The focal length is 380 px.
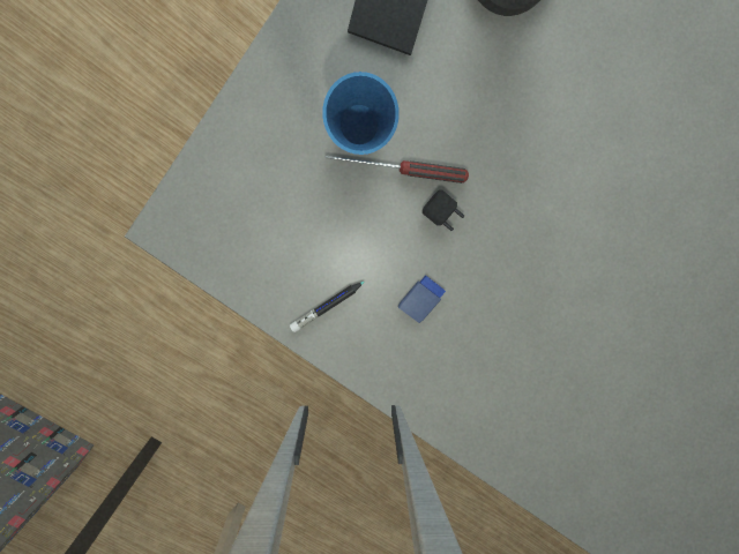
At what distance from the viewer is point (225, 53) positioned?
1105mm

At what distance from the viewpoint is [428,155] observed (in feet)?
1.391

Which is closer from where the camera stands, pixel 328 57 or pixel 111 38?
pixel 328 57

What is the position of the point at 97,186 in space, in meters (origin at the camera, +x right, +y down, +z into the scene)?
(-0.856, -0.285, 1.193)

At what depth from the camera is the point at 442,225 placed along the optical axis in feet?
1.467

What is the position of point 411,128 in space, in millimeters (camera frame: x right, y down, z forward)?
(46, -163, 415)

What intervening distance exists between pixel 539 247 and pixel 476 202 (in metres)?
0.099

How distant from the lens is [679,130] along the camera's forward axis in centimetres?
42.8

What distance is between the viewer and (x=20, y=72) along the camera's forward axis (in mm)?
1096

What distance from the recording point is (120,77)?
1.111 meters

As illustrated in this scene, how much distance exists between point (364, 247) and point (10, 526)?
1456 mm

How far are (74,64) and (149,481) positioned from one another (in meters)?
1.496

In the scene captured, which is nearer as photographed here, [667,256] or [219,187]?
[219,187]

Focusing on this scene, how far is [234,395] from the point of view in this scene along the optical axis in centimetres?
142.2

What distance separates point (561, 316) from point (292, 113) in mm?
408

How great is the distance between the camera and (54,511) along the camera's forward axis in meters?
1.537

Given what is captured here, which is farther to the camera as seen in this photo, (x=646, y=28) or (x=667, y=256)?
(x=667, y=256)
